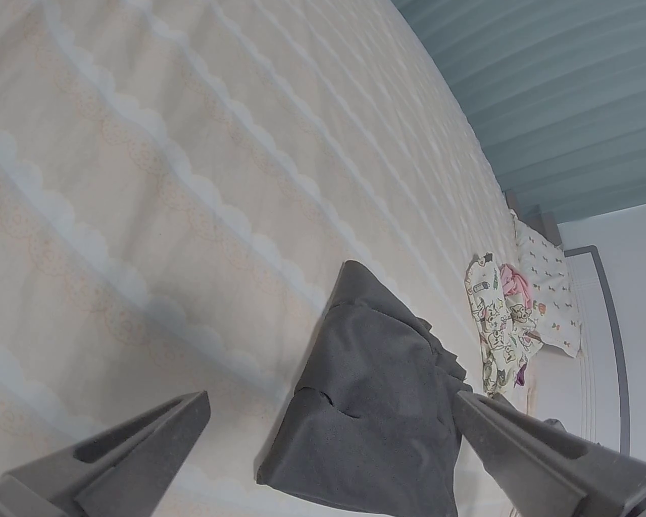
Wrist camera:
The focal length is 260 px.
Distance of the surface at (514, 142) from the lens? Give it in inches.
Somewhere near 48.8 inches.
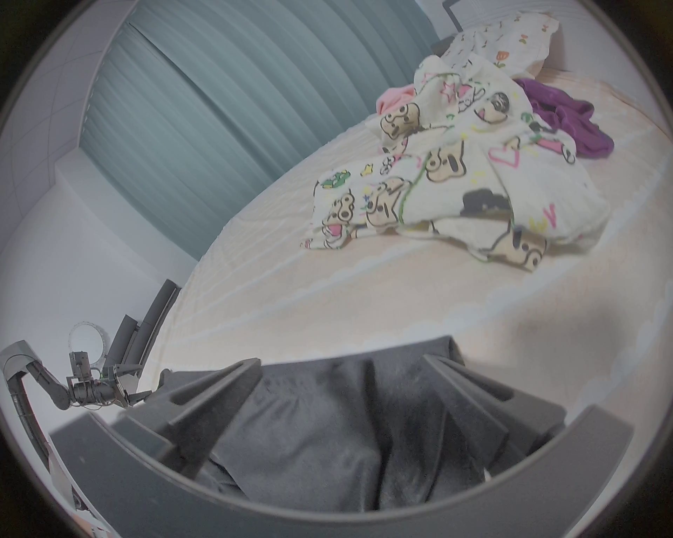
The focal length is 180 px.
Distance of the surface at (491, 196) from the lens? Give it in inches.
Somewhere near 3.2 inches.
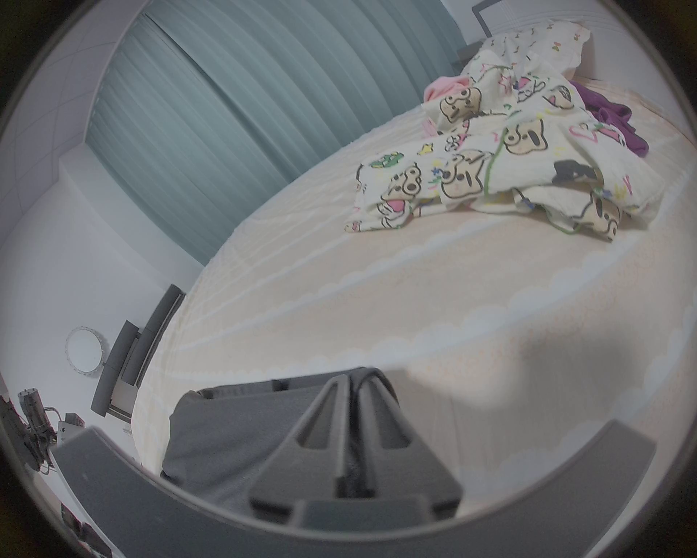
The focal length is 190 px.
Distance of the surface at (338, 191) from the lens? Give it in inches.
Somewhere near 14.7 inches.
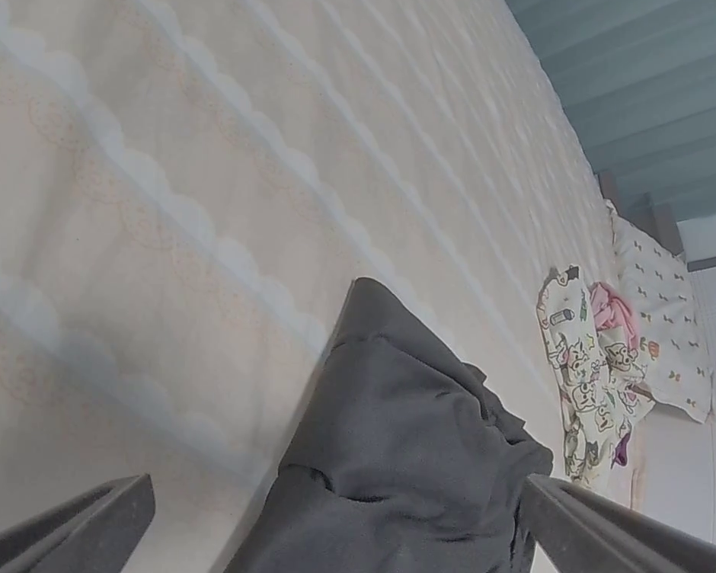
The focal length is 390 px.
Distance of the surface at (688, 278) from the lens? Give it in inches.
Somewhere near 49.4 inches.
